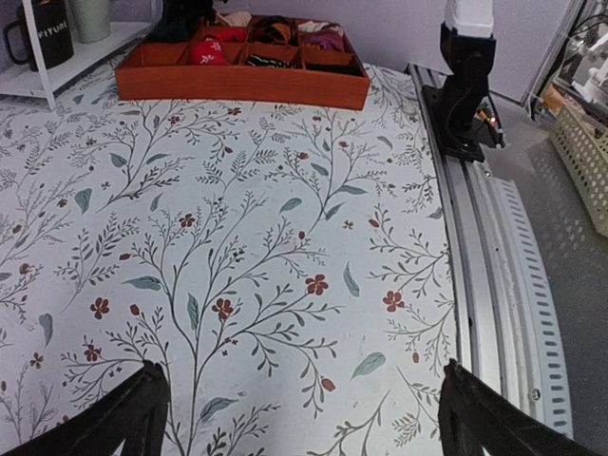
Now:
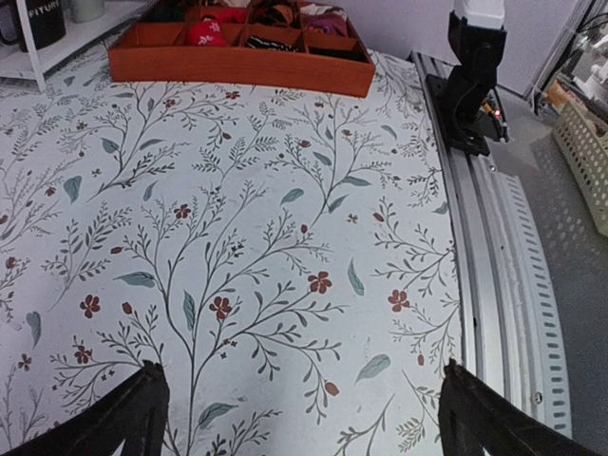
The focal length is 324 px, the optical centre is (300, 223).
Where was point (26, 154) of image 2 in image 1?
[38, 168]
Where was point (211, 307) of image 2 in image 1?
[213, 308]
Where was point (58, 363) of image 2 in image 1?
[68, 361]
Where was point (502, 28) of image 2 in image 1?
[491, 37]
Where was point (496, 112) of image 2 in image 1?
[491, 119]
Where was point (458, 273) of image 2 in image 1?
[452, 274]
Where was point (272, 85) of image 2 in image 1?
[271, 101]
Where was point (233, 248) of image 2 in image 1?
[234, 254]
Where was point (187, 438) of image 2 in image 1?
[189, 431]
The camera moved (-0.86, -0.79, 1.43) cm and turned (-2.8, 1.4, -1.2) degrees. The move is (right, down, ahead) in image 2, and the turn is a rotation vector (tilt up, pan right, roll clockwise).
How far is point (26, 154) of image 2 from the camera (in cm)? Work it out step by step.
Match in image 1: (38, 168)
Lens distortion: too large to triangulate
Estimated depth ≈ 25.6 cm
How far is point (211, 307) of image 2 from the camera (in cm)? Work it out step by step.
Match in image 1: (213, 308)
Lens distortion: small
Corrected for the turn = (213, 308) rotated by (2.8, -1.4, 1.2) degrees = (204, 290)
Disparity in y = 290 - 307 = -17 px
Pixels from centre = 290 - 223 = 67 px
Depth = (focal length * move down - pixels from centre * move ahead) / disparity = (324 * (-0.79) - 67 * 1.43) / (-17) = (-255.96 - 95.81) / (-17) = -351.77 / (-17) = 20.7 cm
